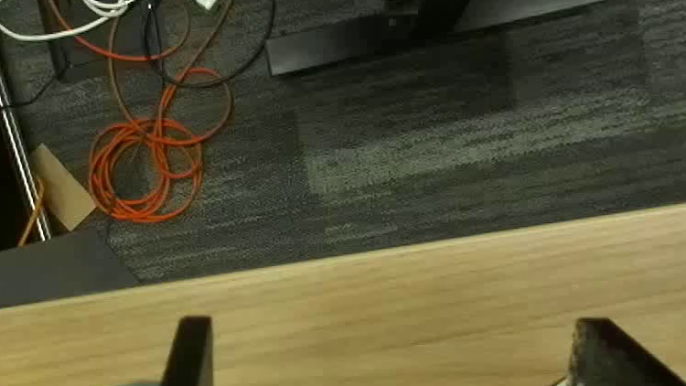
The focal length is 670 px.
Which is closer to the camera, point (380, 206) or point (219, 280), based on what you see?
point (219, 280)

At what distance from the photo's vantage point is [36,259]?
100.9 cm

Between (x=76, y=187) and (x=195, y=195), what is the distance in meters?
0.260

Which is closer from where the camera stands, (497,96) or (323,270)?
(323,270)

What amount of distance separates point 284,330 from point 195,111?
1.146 metres

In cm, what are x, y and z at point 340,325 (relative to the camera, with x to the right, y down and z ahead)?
(-0.1, 6.0, 30.1)

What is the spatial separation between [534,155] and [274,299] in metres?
1.145

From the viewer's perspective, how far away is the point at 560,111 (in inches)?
53.68

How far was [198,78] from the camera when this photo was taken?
138.5cm

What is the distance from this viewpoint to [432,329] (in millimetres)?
300

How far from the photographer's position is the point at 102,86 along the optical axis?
4.570 feet

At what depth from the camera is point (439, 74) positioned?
4.491 feet

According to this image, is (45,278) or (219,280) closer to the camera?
(219,280)

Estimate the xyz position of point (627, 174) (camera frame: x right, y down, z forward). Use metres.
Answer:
(0.538, -0.032, 1.362)

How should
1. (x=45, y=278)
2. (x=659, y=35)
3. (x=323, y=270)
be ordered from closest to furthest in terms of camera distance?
(x=323, y=270) < (x=45, y=278) < (x=659, y=35)

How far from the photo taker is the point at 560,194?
136.9cm

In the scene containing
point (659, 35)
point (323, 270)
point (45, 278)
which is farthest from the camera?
point (659, 35)

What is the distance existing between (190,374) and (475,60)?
130.6cm

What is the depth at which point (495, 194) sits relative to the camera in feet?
4.509

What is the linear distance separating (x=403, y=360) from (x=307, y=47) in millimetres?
1079

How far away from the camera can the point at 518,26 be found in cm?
135.9

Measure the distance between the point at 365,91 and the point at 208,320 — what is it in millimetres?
1251

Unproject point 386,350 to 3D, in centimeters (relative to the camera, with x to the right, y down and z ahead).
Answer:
(1.9, 7.1, 30.1)
